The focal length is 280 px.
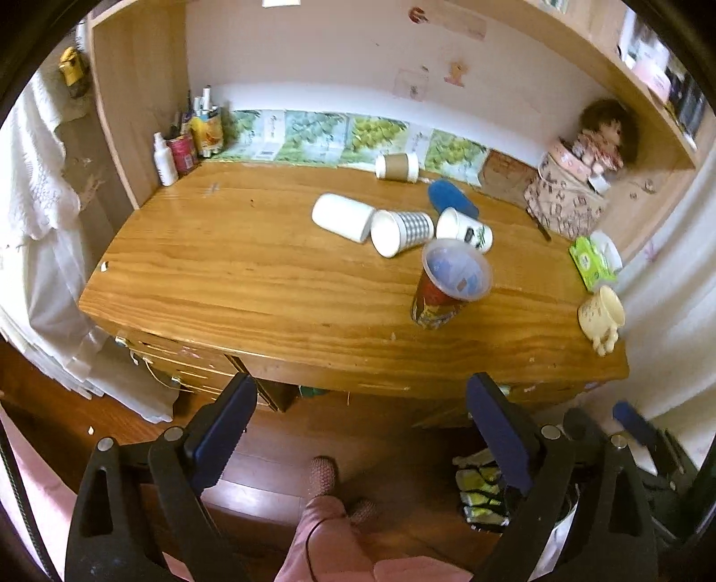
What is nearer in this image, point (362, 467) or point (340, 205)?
point (340, 205)

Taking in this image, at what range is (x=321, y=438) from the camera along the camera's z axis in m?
0.902

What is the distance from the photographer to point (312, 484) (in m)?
0.753

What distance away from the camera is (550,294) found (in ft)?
1.495

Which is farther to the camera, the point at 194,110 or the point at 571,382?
the point at 194,110

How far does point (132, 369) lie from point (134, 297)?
452mm

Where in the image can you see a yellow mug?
[602,314]

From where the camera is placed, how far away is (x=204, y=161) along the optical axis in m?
0.540

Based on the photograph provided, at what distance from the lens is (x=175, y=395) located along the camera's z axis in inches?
31.84

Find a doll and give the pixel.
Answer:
(595, 134)

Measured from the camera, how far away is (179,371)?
53.9 cm

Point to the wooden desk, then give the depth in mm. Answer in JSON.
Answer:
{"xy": [268, 287], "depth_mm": 377}

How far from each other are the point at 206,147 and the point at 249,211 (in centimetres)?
27.5

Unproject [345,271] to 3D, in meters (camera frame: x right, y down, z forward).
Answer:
(-0.020, -0.041, 0.410)

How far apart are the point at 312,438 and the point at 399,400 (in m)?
0.363

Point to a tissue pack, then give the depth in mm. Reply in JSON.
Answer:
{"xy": [591, 264], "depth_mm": 467}

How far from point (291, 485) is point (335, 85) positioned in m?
1.196

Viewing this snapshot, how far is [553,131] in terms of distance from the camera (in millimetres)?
472

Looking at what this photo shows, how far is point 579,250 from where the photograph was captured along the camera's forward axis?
508 millimetres

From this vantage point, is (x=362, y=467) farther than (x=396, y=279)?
Yes

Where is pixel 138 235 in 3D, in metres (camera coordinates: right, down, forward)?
(-0.426, -0.123, 0.397)
